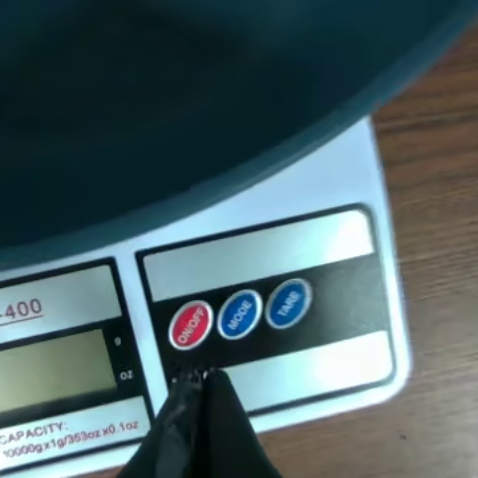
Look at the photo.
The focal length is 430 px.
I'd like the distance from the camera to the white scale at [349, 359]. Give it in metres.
The depth is 0.129 m.
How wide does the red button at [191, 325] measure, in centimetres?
1.0 cm
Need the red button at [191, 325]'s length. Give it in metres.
That's around 0.016 m.
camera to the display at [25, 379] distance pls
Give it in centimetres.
Roughly 12.3 cm.
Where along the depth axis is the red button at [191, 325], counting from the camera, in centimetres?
Its depth is about 12.4 cm.
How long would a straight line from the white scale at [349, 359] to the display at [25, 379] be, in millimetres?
Around 95 mm, point to point.
